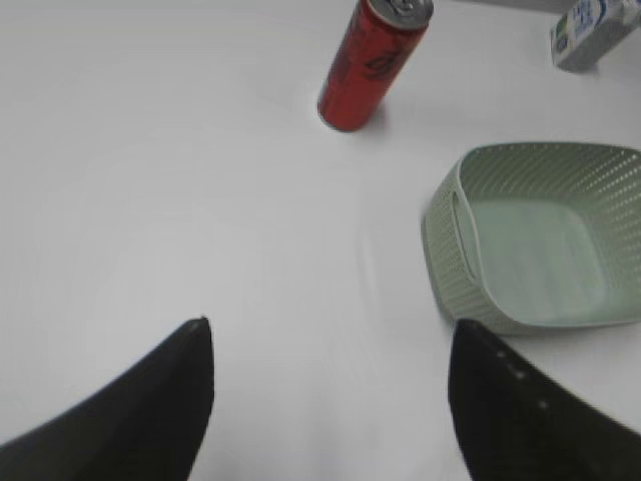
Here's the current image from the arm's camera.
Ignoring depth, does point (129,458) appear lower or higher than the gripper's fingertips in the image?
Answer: lower
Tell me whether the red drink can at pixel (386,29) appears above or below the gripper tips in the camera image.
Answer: above
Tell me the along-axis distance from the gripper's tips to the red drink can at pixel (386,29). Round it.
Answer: 28 centimetres
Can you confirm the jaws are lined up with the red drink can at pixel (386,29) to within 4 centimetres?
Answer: no
